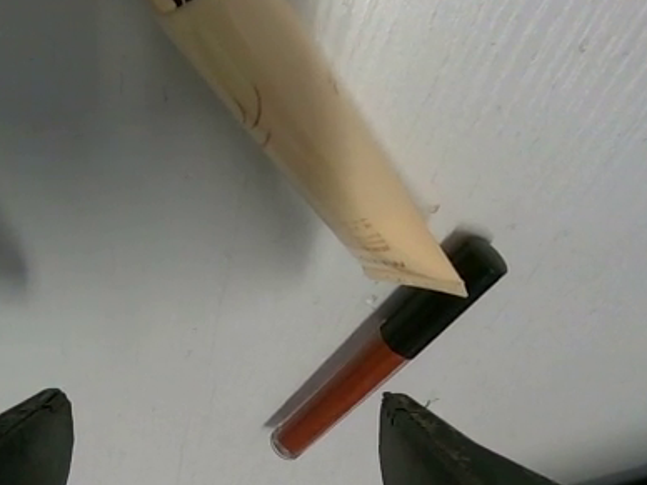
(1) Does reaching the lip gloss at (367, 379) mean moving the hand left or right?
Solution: right
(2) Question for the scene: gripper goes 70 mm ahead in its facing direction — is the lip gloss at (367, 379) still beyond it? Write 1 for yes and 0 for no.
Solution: 0
